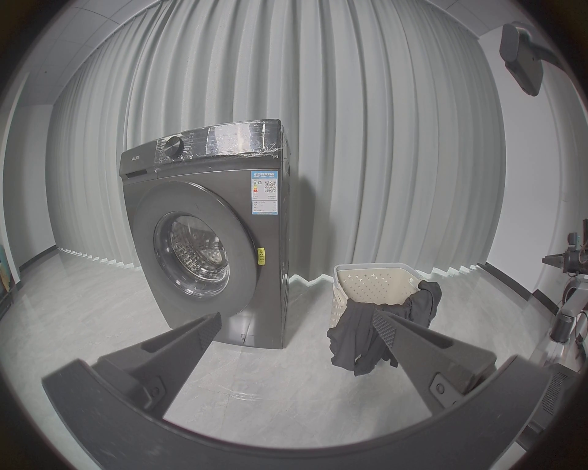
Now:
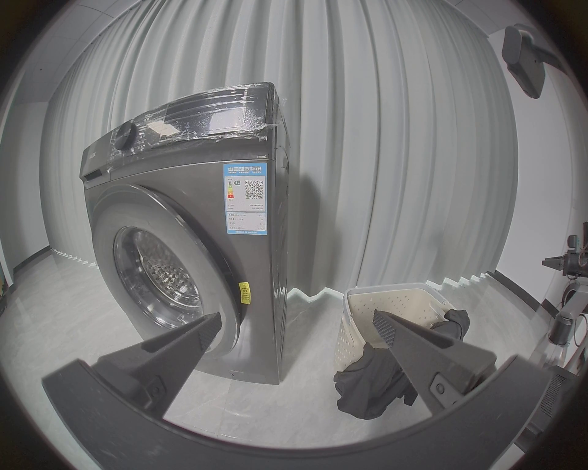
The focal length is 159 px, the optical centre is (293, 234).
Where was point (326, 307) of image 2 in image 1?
[323, 290]
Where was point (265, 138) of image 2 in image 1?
[277, 156]
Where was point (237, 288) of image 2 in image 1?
[256, 251]
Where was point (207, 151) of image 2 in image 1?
[239, 162]
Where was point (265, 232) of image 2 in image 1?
[276, 213]
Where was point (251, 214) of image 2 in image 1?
[268, 201]
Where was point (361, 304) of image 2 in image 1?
[349, 279]
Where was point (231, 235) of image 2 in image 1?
[254, 215]
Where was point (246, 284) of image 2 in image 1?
[262, 249]
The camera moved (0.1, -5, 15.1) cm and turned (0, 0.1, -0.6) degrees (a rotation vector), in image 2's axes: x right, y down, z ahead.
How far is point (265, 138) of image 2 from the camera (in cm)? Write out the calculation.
In image 1: (277, 156)
Lens distortion: too large to triangulate
Depth by eye: about 19.5 cm
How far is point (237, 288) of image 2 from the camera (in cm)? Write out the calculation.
In image 1: (256, 251)
Lens distortion: small
With the camera's turn undone = (256, 251) rotated by (0, -0.1, 0.6) degrees = (256, 251)
Disparity in y = 251 - 288 = -37 px
Pixels from centre = 251 - 234 = 17 px
Depth = (focal length * move down - pixels from centre * move ahead) / disparity = (159 * (-5) - 17 * 15.1) / (-37) = (-795 - 256.7) / (-37) = -1051.7 / (-37) = 28.4 cm
